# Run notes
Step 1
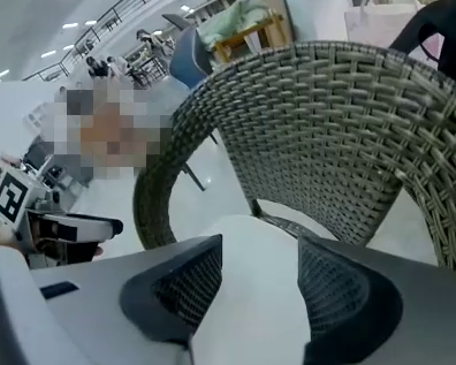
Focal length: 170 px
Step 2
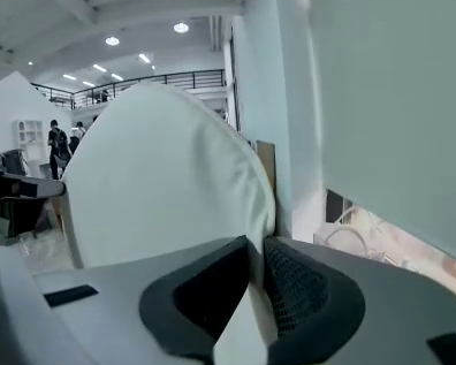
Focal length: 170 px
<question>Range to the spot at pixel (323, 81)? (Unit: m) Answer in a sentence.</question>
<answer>The spot at pixel (323, 81) appears at a camera distance of 0.74 m.</answer>
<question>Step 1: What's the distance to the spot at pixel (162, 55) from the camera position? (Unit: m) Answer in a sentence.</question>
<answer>The spot at pixel (162, 55) is at a depth of 3.73 m.</answer>
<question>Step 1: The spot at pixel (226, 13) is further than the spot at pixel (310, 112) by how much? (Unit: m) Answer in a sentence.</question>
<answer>The additional distance from the camera to the spot at pixel (226, 13), beyond the spot at pixel (310, 112), is 0.46 m.</answer>
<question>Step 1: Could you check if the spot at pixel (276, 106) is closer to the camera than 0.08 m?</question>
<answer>no</answer>
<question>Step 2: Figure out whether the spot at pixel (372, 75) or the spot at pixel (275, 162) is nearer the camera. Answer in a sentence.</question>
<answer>Of the spot at pixel (275, 162) and the spot at pixel (372, 75), the one in front from the camera's view is the spot at pixel (372, 75).</answer>
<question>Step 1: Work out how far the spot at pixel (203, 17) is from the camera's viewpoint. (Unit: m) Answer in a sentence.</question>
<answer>From the lens, the spot at pixel (203, 17) is about 1.40 m away.</answer>
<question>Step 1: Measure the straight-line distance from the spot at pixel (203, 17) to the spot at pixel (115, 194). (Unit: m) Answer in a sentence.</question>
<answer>The spot at pixel (203, 17) and the spot at pixel (115, 194) sit about 2.13 m from each other.</answer>
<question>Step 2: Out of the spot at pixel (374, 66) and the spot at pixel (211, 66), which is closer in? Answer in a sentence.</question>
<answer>Out of the spot at pixel (374, 66) and the spot at pixel (211, 66), closest to the camera is the spot at pixel (374, 66).</answer>
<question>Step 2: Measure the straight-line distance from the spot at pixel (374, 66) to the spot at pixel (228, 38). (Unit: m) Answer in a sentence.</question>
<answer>The distance separating the spot at pixel (374, 66) and the spot at pixel (228, 38) is roughly 6.75 m.</answer>
